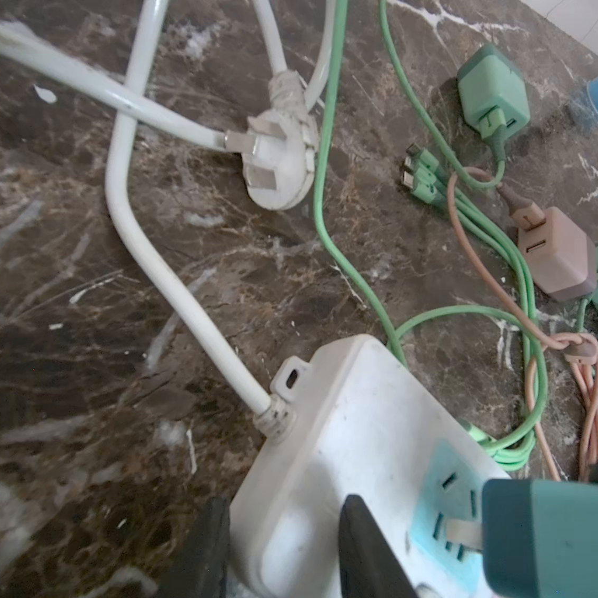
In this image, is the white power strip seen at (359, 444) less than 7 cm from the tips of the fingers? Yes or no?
Yes.
